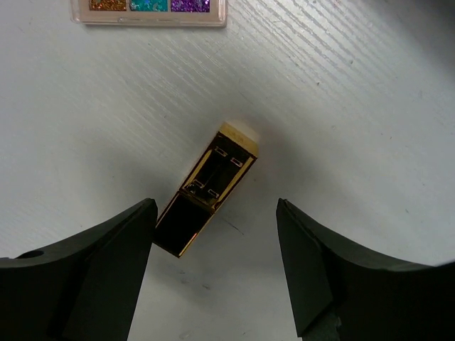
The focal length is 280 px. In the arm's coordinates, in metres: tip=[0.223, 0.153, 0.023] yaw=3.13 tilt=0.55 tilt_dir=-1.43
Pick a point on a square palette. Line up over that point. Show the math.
Square palette: at (109, 12)
Going straight down, the gripper lands at: (215, 205)
Gap right in the image ≈ -0.049 m
Gap up in the image ≈ 0.093 m
Image right, in the arm's axes = (cos(yaw), sin(yaw)) = (cos(3.13), sin(3.13)) = (-1.000, 0.012)
Image up, in the arm's axes = (-sin(yaw), cos(yaw)) = (-0.012, -1.000)
Move = gap right × image right + gap up × image up = -0.049 × (-1.000, 0.012) + 0.093 × (-0.012, -1.000) = (0.048, -0.094) m
Target = tip + move = (0.223, 0.153) + (0.048, -0.094) = (0.271, 0.059) m
Distance to move = √(0.048² + (-0.094)²) = 0.106 m
Lined up before the move (within 0.02 m)? 0.106 ≥ 0.02, so no
